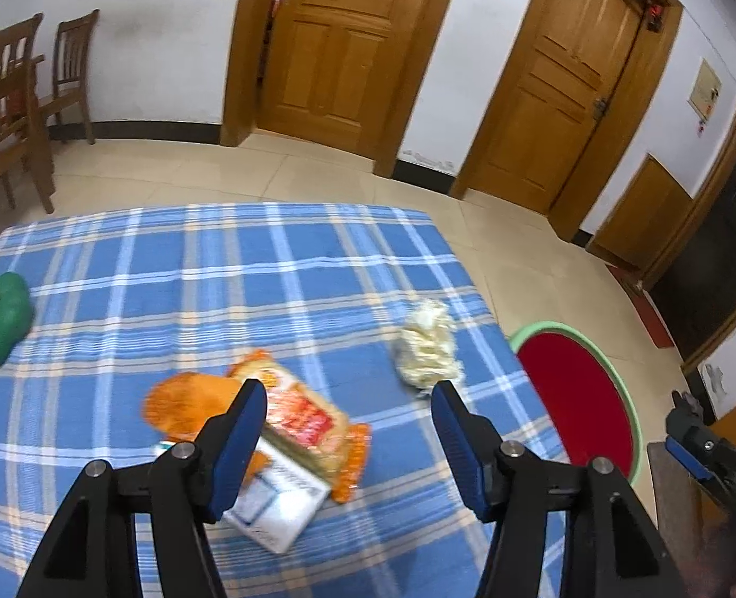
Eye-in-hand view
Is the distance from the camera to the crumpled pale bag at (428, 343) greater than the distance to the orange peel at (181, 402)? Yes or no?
yes
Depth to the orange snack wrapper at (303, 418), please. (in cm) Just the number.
17.5
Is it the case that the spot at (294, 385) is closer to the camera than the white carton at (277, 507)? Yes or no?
no
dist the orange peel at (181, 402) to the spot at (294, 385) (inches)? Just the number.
2.7
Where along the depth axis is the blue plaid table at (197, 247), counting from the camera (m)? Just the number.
0.268
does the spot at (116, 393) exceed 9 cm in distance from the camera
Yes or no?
yes
